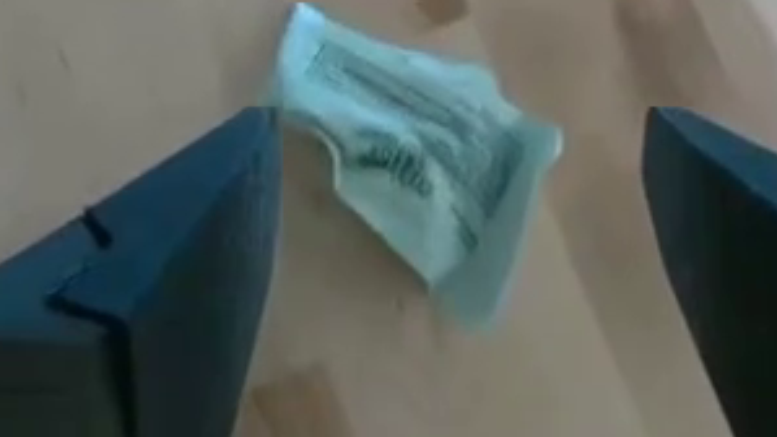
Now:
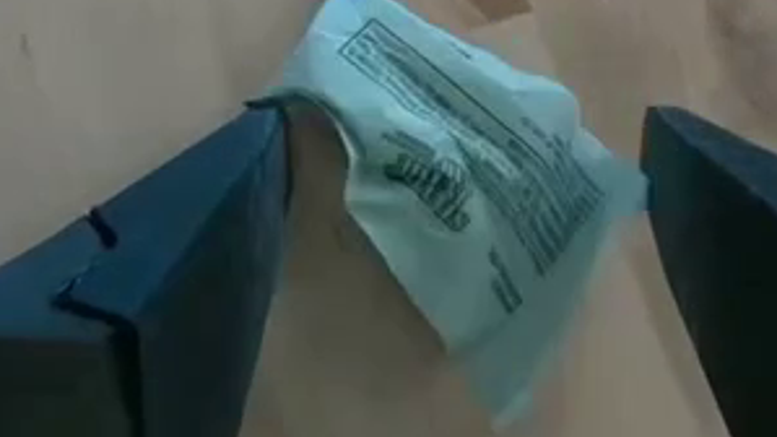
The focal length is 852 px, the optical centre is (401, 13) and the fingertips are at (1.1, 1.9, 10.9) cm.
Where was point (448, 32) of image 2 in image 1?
[394, 45]
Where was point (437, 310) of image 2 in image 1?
[417, 255]
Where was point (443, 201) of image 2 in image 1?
[411, 175]
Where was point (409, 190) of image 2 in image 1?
[384, 171]
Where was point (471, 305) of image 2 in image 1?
[442, 248]
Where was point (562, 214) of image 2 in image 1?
[498, 169]
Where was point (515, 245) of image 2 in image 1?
[469, 199]
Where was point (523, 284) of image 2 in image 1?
[477, 227]
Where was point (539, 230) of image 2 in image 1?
[483, 184]
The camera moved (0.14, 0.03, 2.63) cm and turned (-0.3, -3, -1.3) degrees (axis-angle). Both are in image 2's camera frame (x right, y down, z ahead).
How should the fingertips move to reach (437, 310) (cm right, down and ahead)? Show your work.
In image 1: (417, 255)
Lens distortion: small
Corrected for the turn = (417, 255) rotated by (0.3, 3, 1.3) degrees = (456, 252)
Shift in y = 252 − 310 = -58 px
Pixels from centre = 252 − 13 = 239 px
Depth = (focal length × move down − pixels from centre × move ahead) / shift = (852 × 0.03 − 239 × 2.63) / (-58) = (25.56 − 628.57) / (-58) = -603.01 / (-58) = 10.4 cm
Right of the camera = (x − centre x) × depth / focal length = (437 − 401) × 10.4 / 852 = 0.4 cm
Down from the camera = (y − centre y) × depth / focal length = (310 − 13) × 10.4 / 852 = 3.6 cm
Offset = (right, down, depth) − fingertips = (0.4, 3.6, 10.4) − (1.1, 1.9, 10.9) = (-0.7, 1.7, -0.5) cm
Between the fingers? maybe
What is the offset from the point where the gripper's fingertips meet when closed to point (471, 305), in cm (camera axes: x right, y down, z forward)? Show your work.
In image 1: (442, 248)
Lens distortion: small
Corrected for the turn = (442, 248) rotated by (0.3, 3, 1.3) degrees = (481, 245)
Shift in y = 245 − 305 = -60 px
Pixels from centre = 245 − 13 = 232 px
Depth = (focal length × move down − pixels from centre × move ahead) / shift = (852 × 0.03 − 232 × 2.63) / (-60) = (25.56 − 610.16) / (-60) = -584.6 / (-60) = 9.7 cm
Right of the camera = (x − centre x) × depth / focal length = (471 − 401) × 9.7 / 852 = 0.8 cm
Down from the camera = (y − centre y) × depth / focal length = (305 − 13) × 9.7 / 852 = 3.3 cm
Offset = (right, down, depth) − fingertips = (0.8, 3.3, 9.7) − (1.1, 1.9, 10.9) = (-0.3, 1.4, -1.2) cm
Between the fingers? yes
